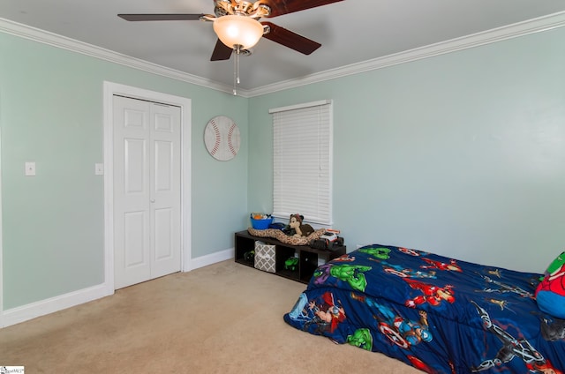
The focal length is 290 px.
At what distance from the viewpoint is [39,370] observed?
1879 mm

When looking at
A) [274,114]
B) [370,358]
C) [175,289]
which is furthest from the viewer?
[274,114]

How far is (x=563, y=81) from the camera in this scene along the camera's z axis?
229 centimetres

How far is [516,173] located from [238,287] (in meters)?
2.83

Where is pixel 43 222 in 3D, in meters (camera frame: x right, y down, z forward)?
(-2.13, 0.32, 2.62)

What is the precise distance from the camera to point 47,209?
2.64m

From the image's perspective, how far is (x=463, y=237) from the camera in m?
2.71

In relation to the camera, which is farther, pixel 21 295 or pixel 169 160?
pixel 169 160

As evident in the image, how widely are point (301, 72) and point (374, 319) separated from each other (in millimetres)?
2749

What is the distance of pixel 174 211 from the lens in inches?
143

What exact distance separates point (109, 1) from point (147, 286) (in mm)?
2706

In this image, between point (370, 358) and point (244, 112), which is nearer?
point (370, 358)

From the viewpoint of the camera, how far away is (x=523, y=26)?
7.78 ft

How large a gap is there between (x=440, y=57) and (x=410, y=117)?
0.59m

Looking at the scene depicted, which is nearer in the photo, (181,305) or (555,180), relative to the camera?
(555,180)

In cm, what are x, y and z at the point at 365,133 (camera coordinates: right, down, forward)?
(93, -60, 328)

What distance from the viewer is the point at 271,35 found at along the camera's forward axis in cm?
189

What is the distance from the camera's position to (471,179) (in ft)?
8.74

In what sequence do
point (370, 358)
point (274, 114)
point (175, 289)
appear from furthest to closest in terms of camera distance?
point (274, 114) > point (175, 289) > point (370, 358)

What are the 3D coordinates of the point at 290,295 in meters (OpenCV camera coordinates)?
(0.09, 1.11, 3.03)

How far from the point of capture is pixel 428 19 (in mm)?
2322

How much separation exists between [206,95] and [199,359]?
3055mm

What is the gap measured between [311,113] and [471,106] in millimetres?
1711
